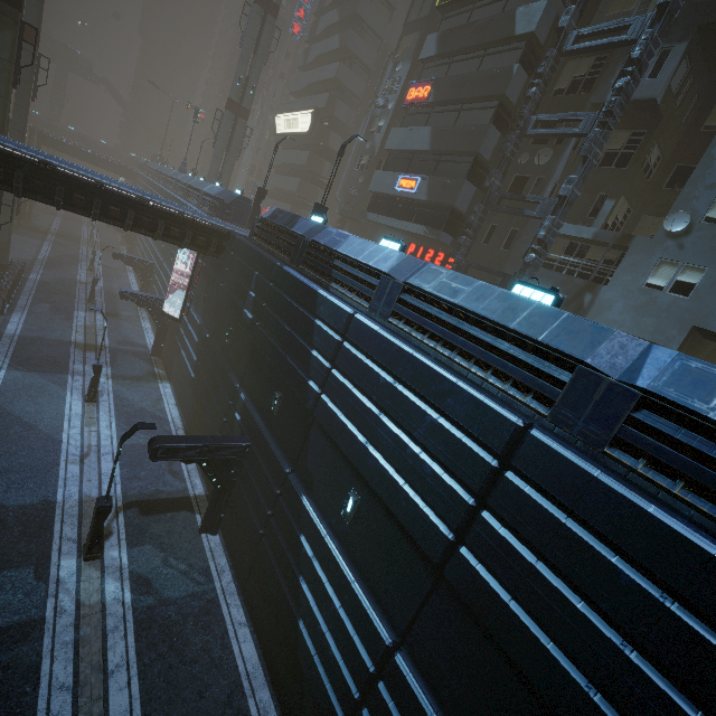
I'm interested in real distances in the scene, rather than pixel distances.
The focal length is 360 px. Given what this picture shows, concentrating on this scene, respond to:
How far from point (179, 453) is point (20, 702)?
696 centimetres

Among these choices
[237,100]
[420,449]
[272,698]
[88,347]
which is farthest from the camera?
[237,100]

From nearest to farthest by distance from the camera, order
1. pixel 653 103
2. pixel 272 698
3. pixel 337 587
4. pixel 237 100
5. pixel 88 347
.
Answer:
pixel 337 587 → pixel 272 698 → pixel 653 103 → pixel 88 347 → pixel 237 100

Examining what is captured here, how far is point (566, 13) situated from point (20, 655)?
110ft

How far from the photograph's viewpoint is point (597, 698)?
526 cm

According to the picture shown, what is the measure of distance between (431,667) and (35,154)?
22.0 m

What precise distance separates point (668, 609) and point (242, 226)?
2680cm

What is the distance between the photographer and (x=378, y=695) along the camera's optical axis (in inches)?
322

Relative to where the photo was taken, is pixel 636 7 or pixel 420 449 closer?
pixel 420 449

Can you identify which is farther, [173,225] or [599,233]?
[173,225]

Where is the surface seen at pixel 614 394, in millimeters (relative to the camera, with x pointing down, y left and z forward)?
(604, -4264, 5945)

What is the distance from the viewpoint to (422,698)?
7.39 m

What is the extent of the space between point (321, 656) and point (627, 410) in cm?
989

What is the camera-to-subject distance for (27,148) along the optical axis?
16.0 meters

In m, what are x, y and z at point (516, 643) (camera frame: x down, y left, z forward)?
(4.91, -2.72, 6.15)

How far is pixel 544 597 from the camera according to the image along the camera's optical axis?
5.93 meters

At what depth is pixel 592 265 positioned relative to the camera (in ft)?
57.6

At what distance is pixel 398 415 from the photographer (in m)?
8.88

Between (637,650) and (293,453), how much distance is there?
9803mm

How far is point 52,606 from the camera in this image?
11.3 m

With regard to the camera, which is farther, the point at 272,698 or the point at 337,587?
the point at 272,698

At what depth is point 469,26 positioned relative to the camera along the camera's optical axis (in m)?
21.7

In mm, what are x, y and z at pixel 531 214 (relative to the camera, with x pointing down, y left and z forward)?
(-7316, -8853, 18219)
